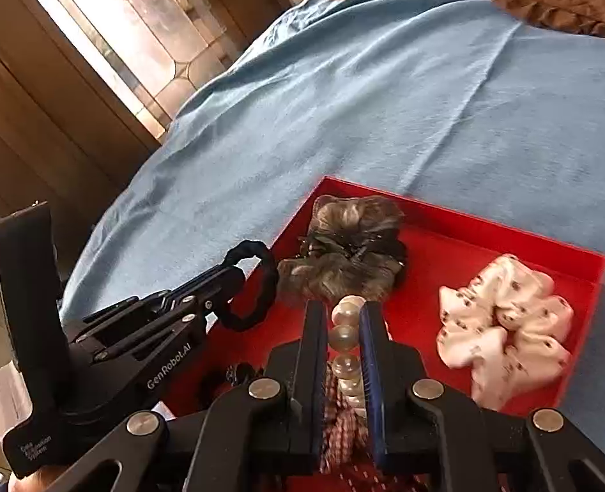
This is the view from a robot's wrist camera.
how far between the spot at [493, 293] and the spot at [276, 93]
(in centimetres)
43.6 cm
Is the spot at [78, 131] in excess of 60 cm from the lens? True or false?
true
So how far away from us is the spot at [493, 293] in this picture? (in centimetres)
21.2 cm
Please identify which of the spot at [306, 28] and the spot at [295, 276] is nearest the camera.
the spot at [295, 276]
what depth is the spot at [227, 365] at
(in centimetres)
30.1 cm
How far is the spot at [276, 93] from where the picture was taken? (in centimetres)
53.6 cm
